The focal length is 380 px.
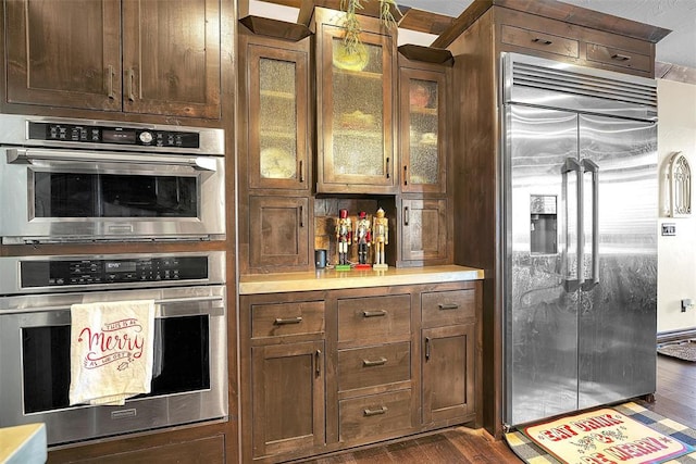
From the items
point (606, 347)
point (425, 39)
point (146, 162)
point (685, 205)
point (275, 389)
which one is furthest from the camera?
point (685, 205)

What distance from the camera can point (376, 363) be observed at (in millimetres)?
2088

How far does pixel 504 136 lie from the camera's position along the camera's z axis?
7.29 feet

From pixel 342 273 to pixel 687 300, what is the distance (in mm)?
4029

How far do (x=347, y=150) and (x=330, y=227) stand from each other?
55cm

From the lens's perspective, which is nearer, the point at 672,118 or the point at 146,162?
the point at 146,162

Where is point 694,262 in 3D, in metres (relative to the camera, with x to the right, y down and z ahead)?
(3.69, 0.32, 4.08)

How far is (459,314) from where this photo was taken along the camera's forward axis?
90.3 inches

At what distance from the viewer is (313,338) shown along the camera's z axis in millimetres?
1979

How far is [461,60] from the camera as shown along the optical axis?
2531 mm

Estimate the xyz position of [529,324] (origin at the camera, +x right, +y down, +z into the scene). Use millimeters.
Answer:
(1081, 552, 2291)

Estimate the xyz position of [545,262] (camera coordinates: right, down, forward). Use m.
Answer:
(1.21, 0.19, 2.34)

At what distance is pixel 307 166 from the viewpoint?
7.77 ft

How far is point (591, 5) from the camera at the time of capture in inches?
115

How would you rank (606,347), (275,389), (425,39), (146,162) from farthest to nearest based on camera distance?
1. (425,39)
2. (606,347)
3. (275,389)
4. (146,162)

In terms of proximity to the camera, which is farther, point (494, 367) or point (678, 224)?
point (678, 224)

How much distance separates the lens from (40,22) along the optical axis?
1.52 meters

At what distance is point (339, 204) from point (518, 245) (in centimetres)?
117

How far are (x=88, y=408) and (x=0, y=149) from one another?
3.52 ft

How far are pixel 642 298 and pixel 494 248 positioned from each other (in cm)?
124

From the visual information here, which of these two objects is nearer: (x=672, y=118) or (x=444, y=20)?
(x=444, y=20)

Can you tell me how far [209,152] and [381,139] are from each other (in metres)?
1.14

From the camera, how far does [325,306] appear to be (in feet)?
6.56
